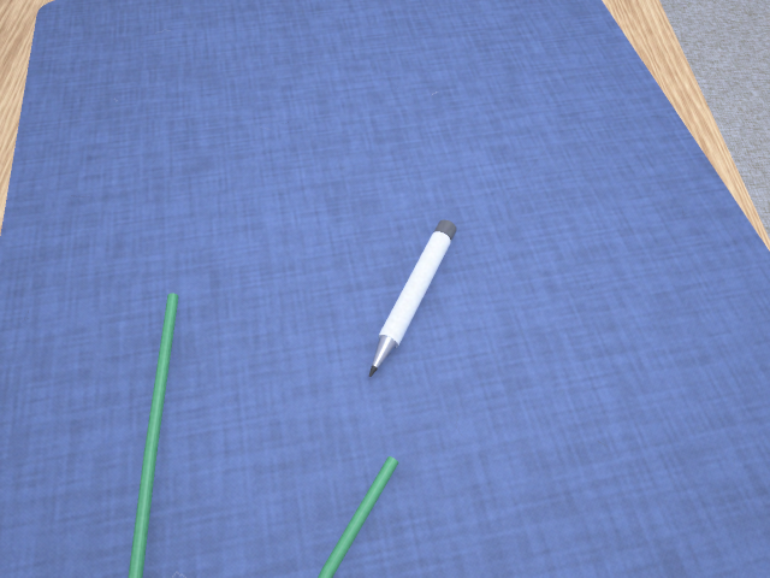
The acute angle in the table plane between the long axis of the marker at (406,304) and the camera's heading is 23°.
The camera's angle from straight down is 32°.
